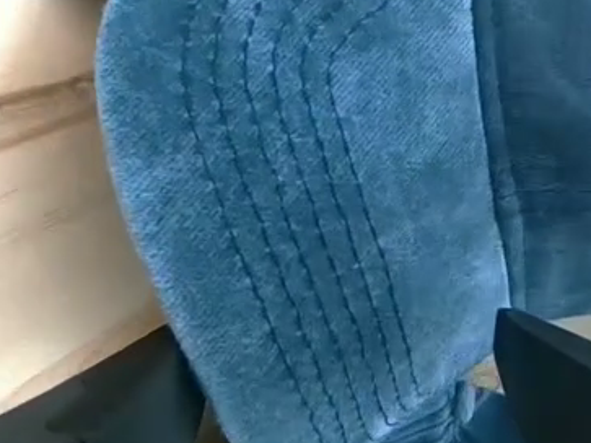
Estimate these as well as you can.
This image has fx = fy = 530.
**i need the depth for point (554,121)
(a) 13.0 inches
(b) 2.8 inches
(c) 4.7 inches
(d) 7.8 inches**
c

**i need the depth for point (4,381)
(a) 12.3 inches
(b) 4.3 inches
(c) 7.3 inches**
b

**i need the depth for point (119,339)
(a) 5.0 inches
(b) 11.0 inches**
a

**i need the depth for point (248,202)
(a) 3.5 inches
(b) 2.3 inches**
a

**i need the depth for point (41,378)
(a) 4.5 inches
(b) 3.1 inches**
a

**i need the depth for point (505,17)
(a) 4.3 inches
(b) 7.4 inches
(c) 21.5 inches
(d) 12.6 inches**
a

